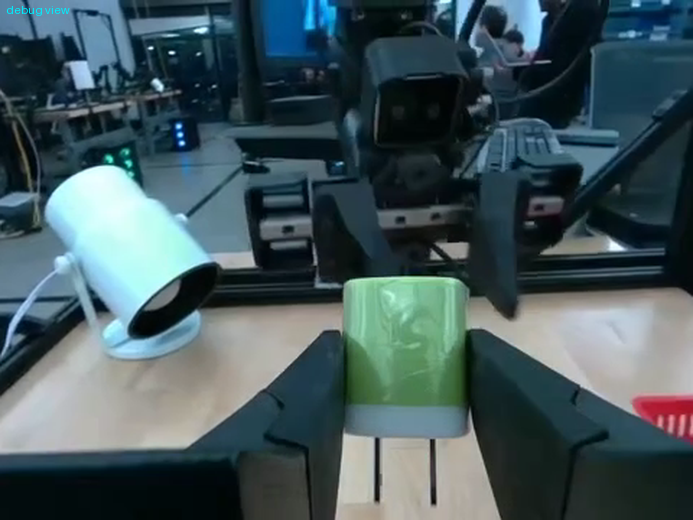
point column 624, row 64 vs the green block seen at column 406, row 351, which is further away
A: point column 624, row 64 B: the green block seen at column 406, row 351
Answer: A
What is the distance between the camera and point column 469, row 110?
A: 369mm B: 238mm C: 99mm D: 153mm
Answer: B
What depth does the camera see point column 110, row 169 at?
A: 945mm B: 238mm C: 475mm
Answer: C
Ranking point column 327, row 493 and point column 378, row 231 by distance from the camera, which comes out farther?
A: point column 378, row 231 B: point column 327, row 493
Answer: A
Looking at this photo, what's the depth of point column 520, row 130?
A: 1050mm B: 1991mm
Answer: A
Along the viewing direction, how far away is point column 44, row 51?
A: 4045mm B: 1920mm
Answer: A
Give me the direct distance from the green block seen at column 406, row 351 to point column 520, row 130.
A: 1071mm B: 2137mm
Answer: A
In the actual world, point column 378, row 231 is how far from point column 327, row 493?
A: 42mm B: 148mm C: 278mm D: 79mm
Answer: B
